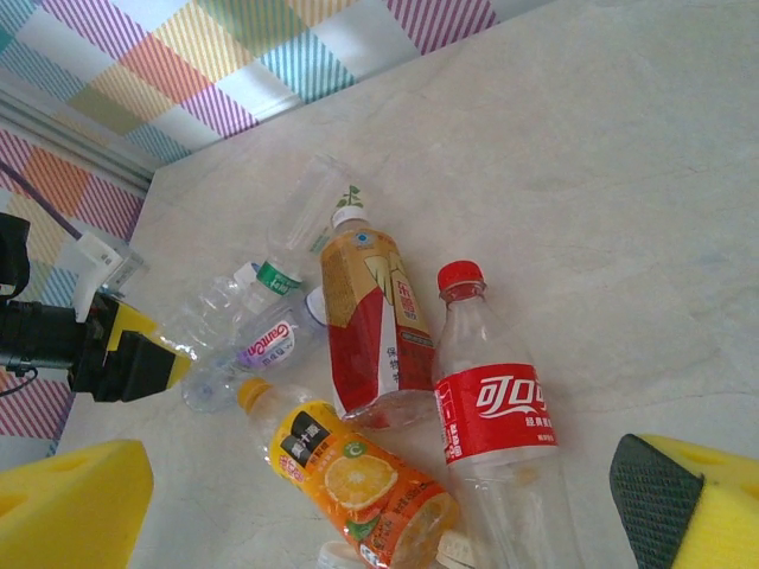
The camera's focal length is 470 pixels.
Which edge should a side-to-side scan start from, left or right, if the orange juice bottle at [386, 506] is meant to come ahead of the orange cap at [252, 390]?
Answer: Right.
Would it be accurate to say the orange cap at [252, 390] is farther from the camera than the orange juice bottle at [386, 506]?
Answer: Yes.
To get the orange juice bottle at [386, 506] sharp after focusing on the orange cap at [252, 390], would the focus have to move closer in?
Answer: Yes.
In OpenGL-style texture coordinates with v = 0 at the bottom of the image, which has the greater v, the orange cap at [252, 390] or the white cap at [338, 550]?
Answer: The orange cap.
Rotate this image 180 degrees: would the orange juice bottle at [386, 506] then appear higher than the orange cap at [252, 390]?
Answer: Yes.
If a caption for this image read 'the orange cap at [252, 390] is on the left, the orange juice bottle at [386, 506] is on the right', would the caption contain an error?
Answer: No.
